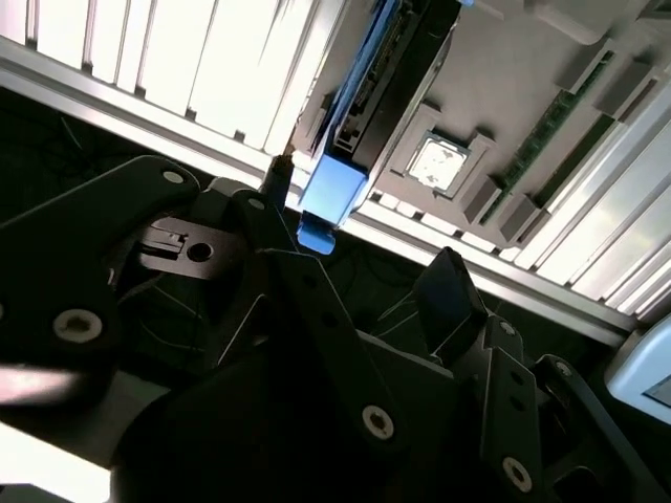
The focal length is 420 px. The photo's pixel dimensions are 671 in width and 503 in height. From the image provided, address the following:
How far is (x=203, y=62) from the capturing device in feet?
0.971

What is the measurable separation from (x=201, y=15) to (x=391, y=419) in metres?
0.301

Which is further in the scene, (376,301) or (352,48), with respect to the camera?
(376,301)

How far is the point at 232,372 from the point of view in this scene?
0.231 ft

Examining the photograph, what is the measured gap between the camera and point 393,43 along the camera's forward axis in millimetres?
146

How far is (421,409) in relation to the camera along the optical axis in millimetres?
80

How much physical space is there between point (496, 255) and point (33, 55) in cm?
39.8

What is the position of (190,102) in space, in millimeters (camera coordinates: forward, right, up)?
(311, -109, 111)

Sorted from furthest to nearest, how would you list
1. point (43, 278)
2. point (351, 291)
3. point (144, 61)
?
point (351, 291) → point (144, 61) → point (43, 278)

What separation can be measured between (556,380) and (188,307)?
4.917 feet

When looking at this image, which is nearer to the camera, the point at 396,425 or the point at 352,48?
the point at 396,425

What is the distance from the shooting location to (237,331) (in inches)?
3.59

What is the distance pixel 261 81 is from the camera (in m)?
0.301

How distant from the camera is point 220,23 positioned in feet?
0.927

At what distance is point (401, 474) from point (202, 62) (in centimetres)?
30.5

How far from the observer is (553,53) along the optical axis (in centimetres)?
27.5

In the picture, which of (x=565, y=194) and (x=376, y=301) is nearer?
(x=565, y=194)

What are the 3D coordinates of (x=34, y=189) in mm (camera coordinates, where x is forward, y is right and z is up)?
(1277, -934, 188)

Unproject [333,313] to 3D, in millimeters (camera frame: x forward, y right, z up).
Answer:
(82, 0, -13)

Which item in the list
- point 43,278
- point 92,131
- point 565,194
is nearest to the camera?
point 43,278

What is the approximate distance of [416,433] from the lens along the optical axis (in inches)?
2.94

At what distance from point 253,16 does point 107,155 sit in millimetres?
1126

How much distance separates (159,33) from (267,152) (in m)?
0.110
